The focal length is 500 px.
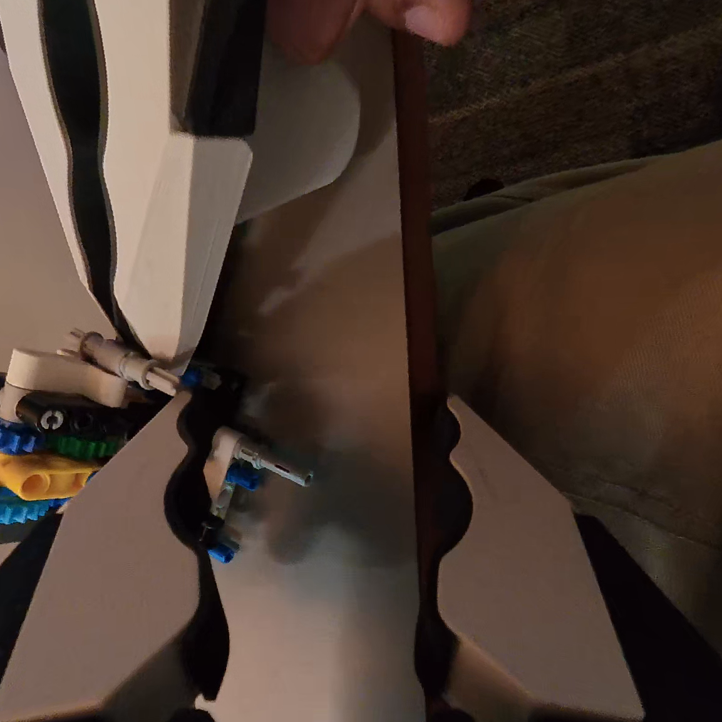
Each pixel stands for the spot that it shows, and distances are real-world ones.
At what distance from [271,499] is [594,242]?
12.7 cm

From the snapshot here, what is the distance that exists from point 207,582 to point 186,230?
0.063 m

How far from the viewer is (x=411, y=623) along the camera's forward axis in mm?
122

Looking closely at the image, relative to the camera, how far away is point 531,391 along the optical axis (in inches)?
6.30

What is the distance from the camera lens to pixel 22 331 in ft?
0.635

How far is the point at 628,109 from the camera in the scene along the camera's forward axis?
81.5cm

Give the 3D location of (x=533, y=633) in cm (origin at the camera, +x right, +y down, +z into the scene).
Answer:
(2.4, 3.9, 6.7)

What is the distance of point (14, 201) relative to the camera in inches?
8.02

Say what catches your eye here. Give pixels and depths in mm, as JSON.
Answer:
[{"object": "grey axle", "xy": [277, 463], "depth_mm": 136}, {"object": "assembly", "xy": [22, 451], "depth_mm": 108}]

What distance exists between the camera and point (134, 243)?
10.0 cm

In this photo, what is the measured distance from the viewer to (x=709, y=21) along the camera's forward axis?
798 millimetres

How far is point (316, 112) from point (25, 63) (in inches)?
2.29

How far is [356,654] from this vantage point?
0.126 meters

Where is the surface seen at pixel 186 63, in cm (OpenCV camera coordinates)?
(-2.5, -4.0, 7.8)
